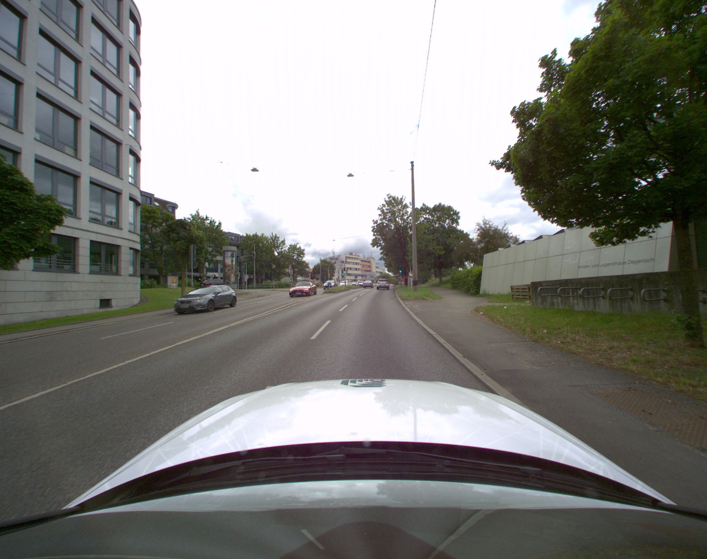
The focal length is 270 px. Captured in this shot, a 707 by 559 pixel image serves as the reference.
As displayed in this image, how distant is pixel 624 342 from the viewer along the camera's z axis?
501cm

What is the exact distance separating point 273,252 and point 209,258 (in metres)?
20.0

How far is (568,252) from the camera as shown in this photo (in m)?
12.3

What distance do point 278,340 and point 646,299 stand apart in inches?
380

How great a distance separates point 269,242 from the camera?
7183cm

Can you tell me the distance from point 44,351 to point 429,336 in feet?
25.2

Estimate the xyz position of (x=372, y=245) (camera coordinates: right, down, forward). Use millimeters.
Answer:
(2263, -4081, 32706)

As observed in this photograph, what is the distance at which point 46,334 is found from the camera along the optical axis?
4.83m

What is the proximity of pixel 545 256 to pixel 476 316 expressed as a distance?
7507 millimetres

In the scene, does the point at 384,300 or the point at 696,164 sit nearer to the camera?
the point at 696,164

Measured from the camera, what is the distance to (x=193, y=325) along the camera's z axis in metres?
9.53

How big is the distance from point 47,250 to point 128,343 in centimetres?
909

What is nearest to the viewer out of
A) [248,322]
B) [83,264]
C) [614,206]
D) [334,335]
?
[614,206]

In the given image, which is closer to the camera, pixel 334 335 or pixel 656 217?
pixel 656 217

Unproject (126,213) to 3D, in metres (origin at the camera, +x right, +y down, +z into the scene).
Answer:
(-15.70, -4.47, 19.10)

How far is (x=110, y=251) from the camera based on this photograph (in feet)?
71.0

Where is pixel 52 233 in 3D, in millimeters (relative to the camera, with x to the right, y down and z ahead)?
(-12012, -1794, 11098)

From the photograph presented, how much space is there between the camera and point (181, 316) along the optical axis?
44.2ft

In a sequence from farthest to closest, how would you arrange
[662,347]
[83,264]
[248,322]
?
[83,264]
[248,322]
[662,347]

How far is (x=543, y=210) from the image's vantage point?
591 cm

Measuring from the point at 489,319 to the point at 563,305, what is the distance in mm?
2834

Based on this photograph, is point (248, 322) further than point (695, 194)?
Yes

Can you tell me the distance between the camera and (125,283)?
18.9m
